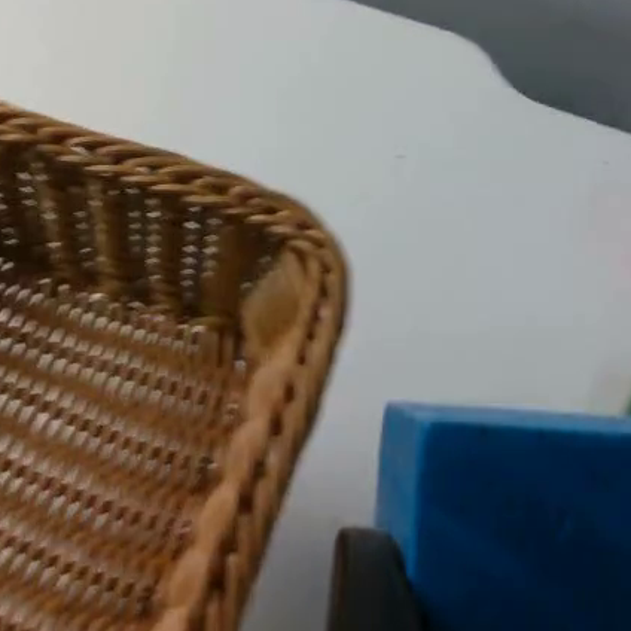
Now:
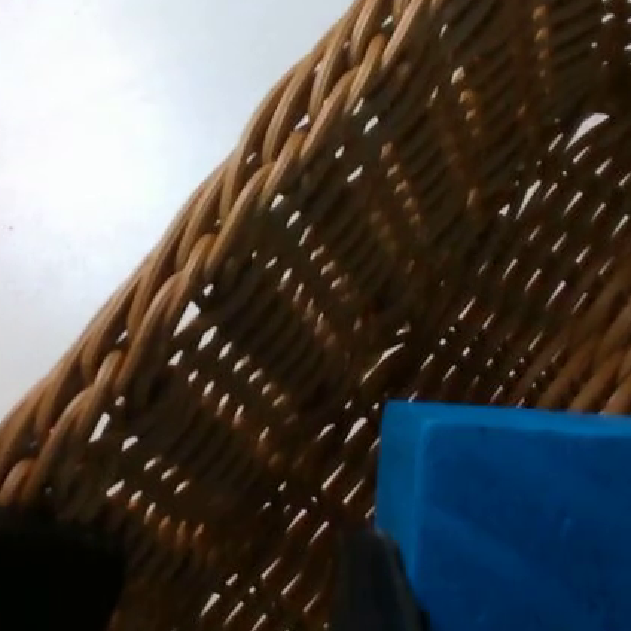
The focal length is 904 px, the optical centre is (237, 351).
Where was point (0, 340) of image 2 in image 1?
out of view
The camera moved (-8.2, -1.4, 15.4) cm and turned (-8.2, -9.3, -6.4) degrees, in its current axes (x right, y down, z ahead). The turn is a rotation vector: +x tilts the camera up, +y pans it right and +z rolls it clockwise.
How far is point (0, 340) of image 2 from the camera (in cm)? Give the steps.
Same point in image 1: out of view, so can't triangulate
Depth ≈ 35.0 cm
